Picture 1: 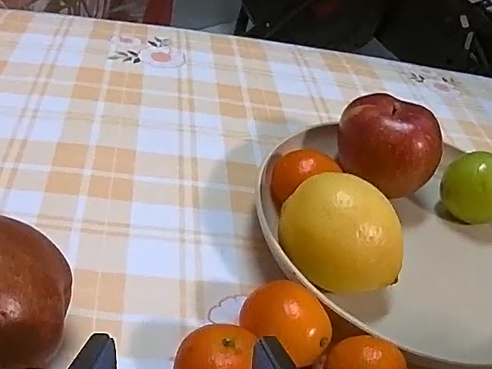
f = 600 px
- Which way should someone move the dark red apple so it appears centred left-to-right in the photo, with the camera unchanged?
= left
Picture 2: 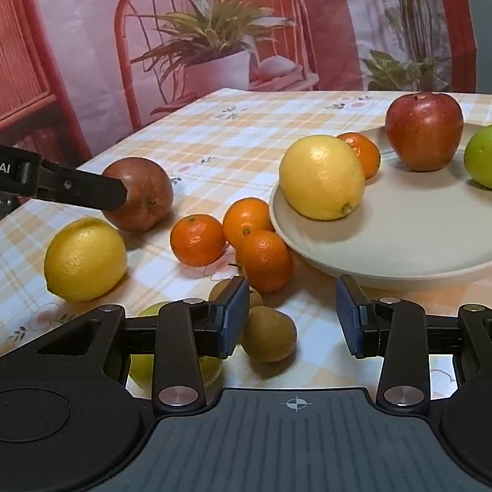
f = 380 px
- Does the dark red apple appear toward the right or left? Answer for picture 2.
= left
